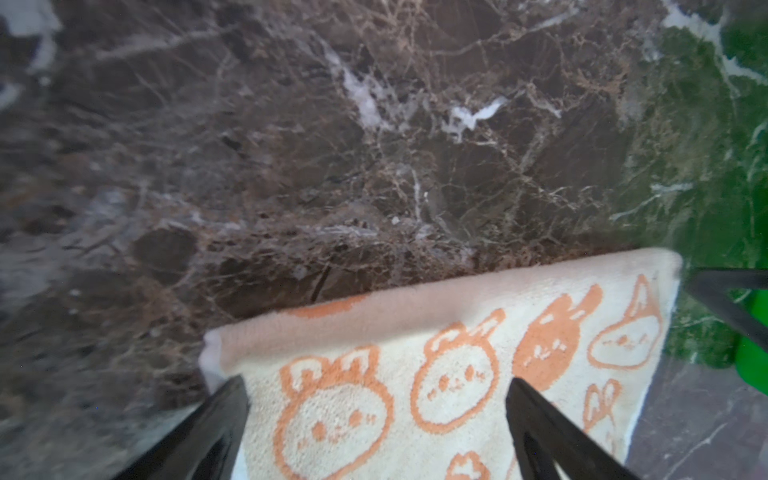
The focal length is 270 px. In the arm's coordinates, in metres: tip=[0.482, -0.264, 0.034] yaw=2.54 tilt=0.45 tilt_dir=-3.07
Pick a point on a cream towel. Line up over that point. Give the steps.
Cream towel: pixel (377, 377)
Spot straight below the gripper: (356, 366)
Gap right in the picture ≈ 0.009 m
Gap up in the picture ≈ -0.006 m
Picture right, in the arm's axes = (cos(yaw), sin(yaw)) = (cos(2.54), sin(2.54)) = (-0.824, 0.566)
Picture up, in the arm's axes = (-sin(yaw), cos(yaw)) = (-0.566, -0.824)
Move = gap right * picture right + gap up * picture up = 0.009 * (-0.824, 0.566) + (-0.006) * (-0.566, -0.824) = (-0.004, 0.010) m
Target = tip + move = (0.482, -0.264) + (-0.004, 0.010) = (0.478, -0.254) m
Distance to move = sqrt((-0.004)^2 + 0.010^2) = 0.011 m
Lined up already (within 0.02 m)? 0.011 < 0.02, so yes
